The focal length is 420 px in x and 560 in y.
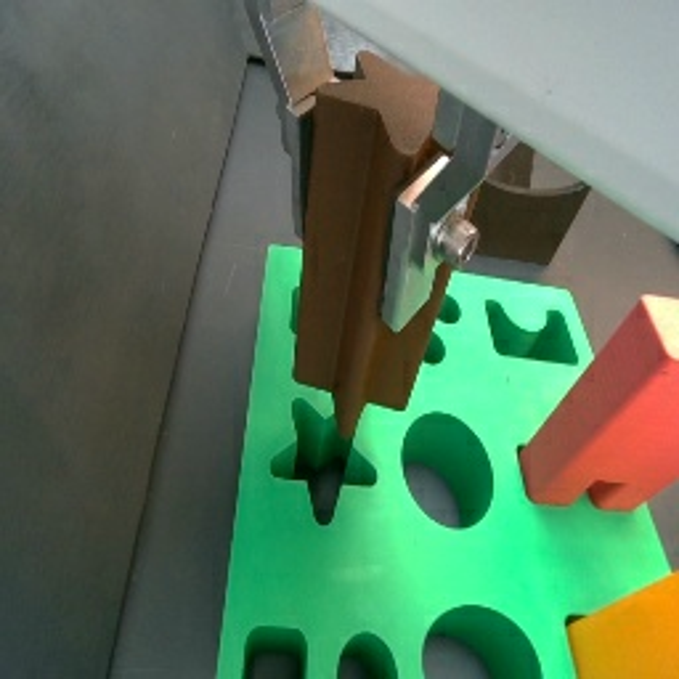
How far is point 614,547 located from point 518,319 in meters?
0.12

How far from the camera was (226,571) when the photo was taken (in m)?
0.23

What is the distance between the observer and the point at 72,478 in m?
0.21

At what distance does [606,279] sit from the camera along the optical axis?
408 mm

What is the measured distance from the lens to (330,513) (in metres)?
0.26

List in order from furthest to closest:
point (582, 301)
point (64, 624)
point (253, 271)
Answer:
point (582, 301)
point (253, 271)
point (64, 624)

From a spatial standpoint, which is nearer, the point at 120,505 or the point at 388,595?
the point at 388,595

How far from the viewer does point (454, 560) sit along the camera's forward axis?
20.5 centimetres

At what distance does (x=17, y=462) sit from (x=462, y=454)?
0.23m

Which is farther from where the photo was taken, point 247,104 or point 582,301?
point 247,104

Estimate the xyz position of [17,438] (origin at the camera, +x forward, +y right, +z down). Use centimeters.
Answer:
(19.2, -14.7, 3.4)

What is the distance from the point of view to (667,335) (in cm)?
15.4

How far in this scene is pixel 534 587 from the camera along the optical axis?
204mm

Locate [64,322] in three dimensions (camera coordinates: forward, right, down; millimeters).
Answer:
(226, -146, -8)

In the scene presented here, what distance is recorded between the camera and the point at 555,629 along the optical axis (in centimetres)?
19.6

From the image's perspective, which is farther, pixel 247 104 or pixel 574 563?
pixel 247 104

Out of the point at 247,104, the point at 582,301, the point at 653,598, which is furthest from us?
the point at 247,104

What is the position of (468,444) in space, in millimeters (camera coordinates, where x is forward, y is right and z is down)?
(249, 82, 46)

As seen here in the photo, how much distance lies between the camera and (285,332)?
0.846 ft

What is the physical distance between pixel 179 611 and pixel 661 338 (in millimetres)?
243

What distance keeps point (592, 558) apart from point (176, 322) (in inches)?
10.92

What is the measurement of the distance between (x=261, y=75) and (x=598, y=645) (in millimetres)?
513

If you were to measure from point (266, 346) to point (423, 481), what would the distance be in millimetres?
122
